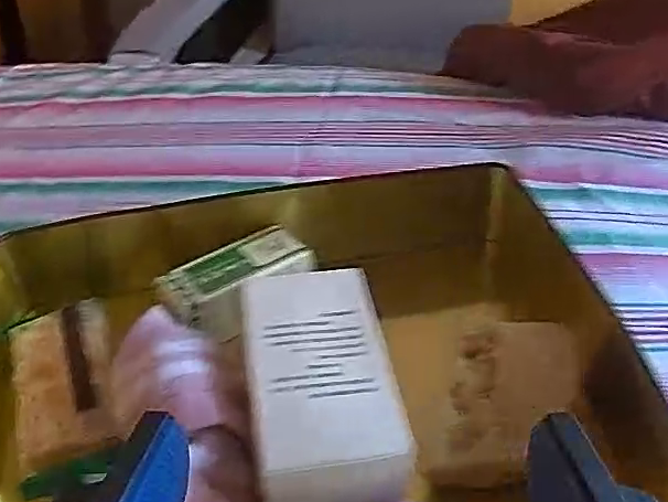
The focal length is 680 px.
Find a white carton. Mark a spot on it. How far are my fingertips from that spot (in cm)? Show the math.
Where the fingertips would meet: pixel (355, 418), depth ≈ 13.1 cm
White carton: pixel (331, 424), depth ≈ 22.1 cm
Forward = object depth - fingertip depth = 22.1 - 13.1 = 9.0 cm
Right of the fingertips ≈ -0.8 cm
Down from the fingertips ≈ 2.6 cm
Total distance = √(forward² + right² + down²) = √(9.0² + (-0.8)² + 2.6²) = 9.4 cm
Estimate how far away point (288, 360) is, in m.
0.242
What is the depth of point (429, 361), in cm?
30.8
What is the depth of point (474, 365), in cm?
26.2
